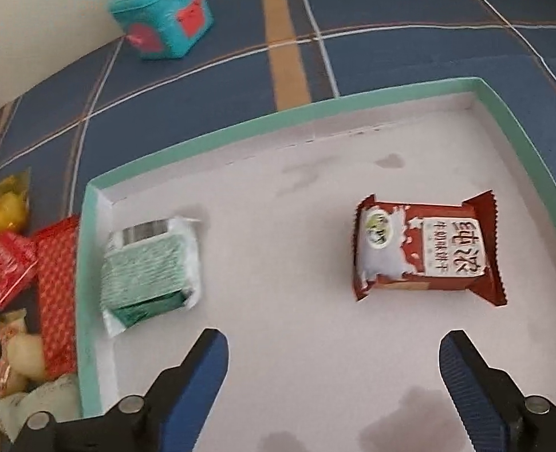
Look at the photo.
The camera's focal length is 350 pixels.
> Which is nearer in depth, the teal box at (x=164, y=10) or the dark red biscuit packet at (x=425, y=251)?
the dark red biscuit packet
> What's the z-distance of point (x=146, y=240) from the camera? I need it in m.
Somewhere near 0.201 meters.
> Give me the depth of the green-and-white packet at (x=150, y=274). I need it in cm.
Roughly 19.1 centimeters.
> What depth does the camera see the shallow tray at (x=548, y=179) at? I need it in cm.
The shallow tray at (x=548, y=179) sits about 16.0 centimeters away.
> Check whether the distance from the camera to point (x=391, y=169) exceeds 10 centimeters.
yes
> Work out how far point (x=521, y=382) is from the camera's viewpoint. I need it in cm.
14.2 centimeters, roughly.
